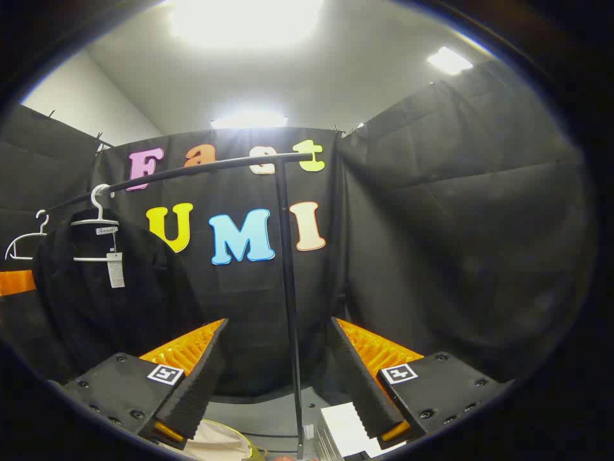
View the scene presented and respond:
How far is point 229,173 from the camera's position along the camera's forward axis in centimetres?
107.4

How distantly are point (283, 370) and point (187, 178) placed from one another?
4.802 ft

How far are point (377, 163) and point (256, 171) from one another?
656 mm

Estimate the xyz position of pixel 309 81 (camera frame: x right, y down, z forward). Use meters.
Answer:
(0.114, -1.987, 1.820)

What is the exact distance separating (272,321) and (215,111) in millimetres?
2771

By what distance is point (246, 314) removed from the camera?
979 millimetres

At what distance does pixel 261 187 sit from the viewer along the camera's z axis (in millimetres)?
1090

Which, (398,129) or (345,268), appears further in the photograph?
(345,268)

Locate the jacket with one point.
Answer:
[106, 301]

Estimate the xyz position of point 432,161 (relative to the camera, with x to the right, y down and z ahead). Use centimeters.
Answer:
(49.1, -29.9, 64.0)

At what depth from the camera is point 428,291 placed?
715mm

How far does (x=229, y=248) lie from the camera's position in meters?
1.021

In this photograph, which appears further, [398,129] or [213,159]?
[213,159]

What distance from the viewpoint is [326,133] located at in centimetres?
124.7

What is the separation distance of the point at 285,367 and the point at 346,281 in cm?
71.3

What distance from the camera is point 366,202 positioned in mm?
1061

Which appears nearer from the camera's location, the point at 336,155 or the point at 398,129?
the point at 398,129

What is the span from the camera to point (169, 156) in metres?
1.013
